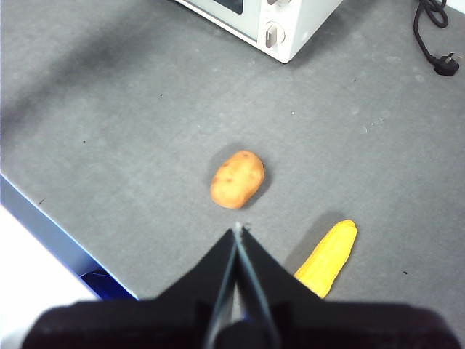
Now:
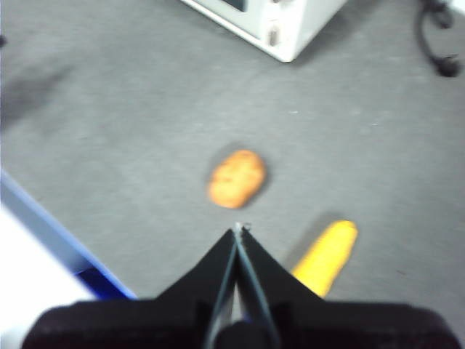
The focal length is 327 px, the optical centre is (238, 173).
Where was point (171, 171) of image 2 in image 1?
[172, 173]
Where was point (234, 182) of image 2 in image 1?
[234, 183]
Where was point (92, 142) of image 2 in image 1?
[93, 145]
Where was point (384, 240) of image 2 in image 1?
[386, 238]
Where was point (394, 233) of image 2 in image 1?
[395, 232]
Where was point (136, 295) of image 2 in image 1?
[137, 295]
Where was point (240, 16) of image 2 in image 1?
[236, 18]
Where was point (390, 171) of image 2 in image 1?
[390, 170]
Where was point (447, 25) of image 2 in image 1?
[442, 25]
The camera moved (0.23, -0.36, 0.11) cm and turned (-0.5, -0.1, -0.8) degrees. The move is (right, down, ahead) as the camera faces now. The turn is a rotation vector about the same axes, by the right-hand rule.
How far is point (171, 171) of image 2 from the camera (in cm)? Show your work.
In image 1: (172, 173)
Lens distortion: small
Without the rotation = (172, 173) rotated by (0.5, 0.1, 0.8) degrees = (173, 169)
Disparity in x = 173 - 171 = 2 px, too small to triangulate
Depth: about 49.9 cm
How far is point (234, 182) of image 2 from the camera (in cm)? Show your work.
In image 1: (234, 183)
Lens distortion: small
Without the rotation = (234, 183) rotated by (0.5, 0.1, 0.8) degrees = (234, 180)
Disparity in y = 180 - 182 = -2 px, too small to triangulate
Depth: about 44.2 cm
